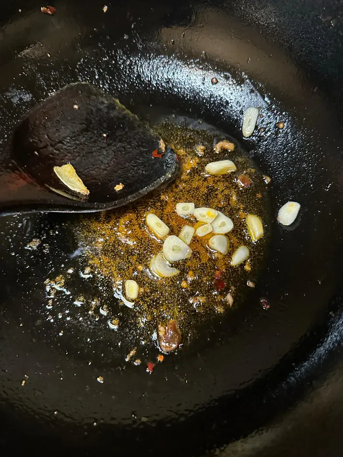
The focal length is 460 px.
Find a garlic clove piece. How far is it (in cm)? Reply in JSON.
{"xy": [220, 167], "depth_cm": 28.4}
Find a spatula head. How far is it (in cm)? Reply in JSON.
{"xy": [92, 147], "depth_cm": 25.6}
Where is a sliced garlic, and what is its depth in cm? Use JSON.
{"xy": [70, 178], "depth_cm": 25.1}
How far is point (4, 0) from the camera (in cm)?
27.4
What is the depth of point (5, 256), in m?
0.261
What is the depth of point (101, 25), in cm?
29.9
